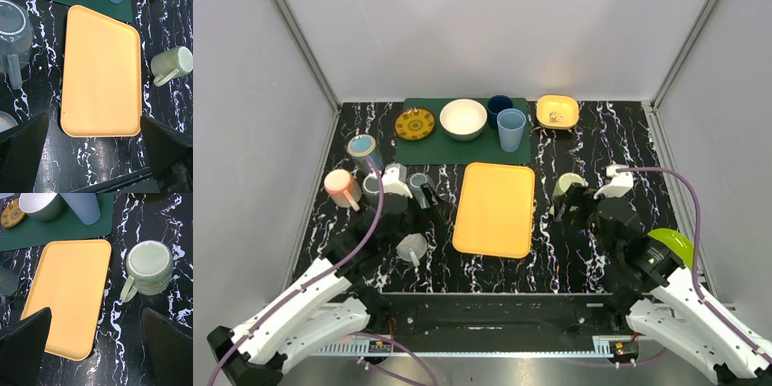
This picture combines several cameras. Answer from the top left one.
The distance from the fingertips to the translucent grey mug at (4, 36) is sixteen centimetres.
